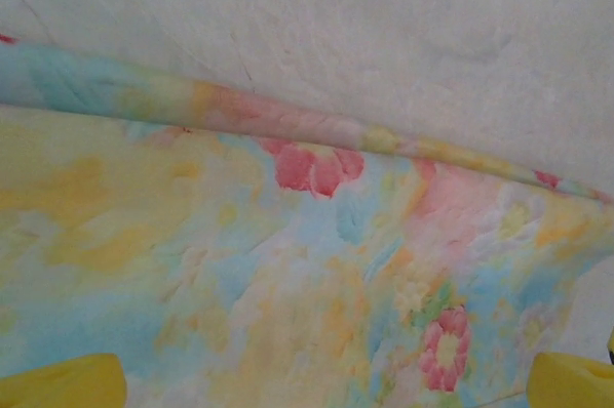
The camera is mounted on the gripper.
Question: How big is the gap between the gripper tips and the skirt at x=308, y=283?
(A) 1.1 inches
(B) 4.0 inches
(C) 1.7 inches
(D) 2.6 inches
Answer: D

